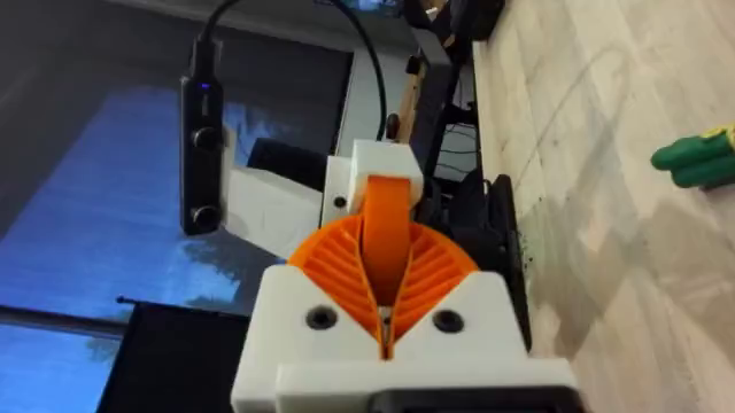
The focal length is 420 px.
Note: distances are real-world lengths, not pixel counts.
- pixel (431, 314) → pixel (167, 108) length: 2.86 metres
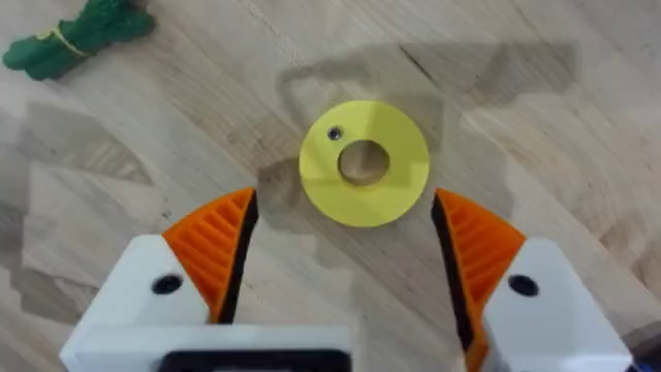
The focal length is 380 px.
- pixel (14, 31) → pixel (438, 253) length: 0.35 metres
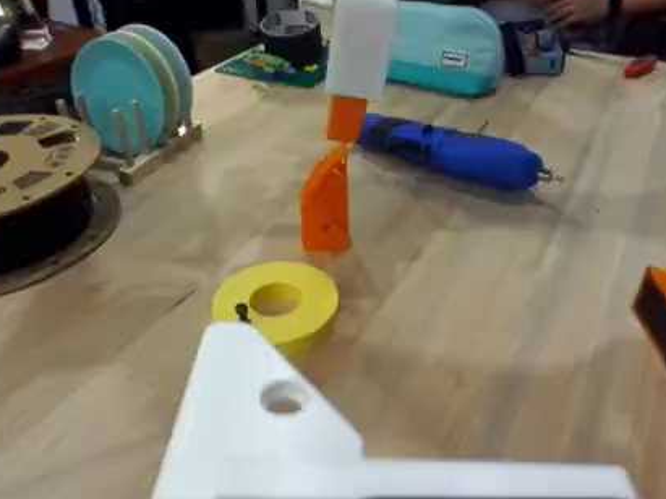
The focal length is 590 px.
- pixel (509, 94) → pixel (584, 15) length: 0.72 metres
